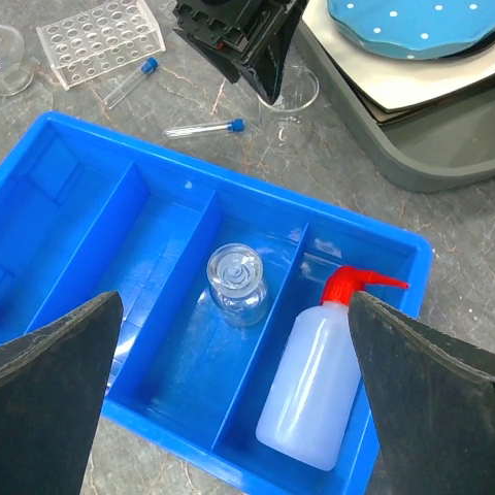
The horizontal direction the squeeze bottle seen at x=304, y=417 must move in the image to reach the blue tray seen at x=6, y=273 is left.
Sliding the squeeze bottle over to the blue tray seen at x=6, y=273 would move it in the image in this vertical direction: up.
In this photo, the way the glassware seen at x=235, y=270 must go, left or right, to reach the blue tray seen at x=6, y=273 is left.
